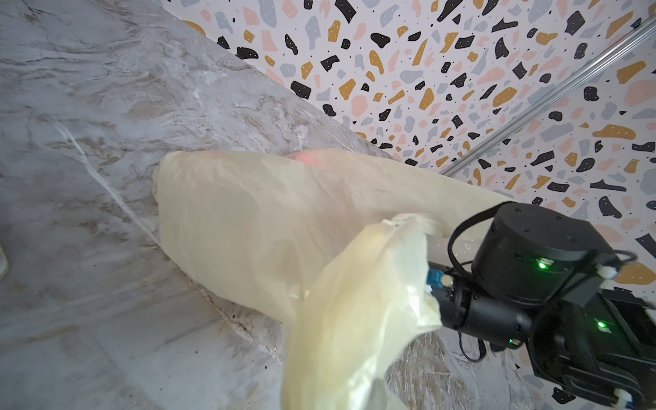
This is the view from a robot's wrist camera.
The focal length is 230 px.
Query: please estimate depth for the point at (118, 300)
Round it. Don't use digits.
Result: twenty centimetres
Query: Which lies at the greater depth: the point at (445, 140) or the point at (456, 50)?
Result: the point at (445, 140)
Query: How much distance separates the camera from the point at (199, 62)? Round it. Don't use digits.
Result: forty-two centimetres
Query: What distance is the point at (499, 42) from the camera at? Round it. Don't use digits.
Result: fifty-nine centimetres
Query: So how far away from us is the point at (155, 210) in this picture? Round it. Don't use digits.
Result: twenty-six centimetres
